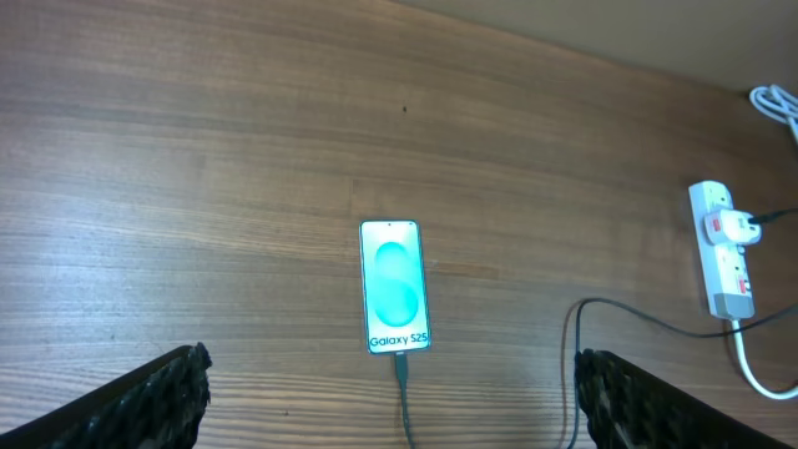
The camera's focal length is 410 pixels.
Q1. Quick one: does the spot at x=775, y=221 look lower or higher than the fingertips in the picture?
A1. In the picture, the spot at x=775, y=221 appears higher than the fingertips.

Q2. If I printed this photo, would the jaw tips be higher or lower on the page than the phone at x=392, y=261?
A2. In the photo, the jaw tips appear lower than the phone at x=392, y=261.

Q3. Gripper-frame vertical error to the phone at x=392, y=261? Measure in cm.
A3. It's 16.5 centimetres down.

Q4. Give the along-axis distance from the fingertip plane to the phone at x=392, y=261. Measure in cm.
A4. 32.2 centimetres from the fingertips.

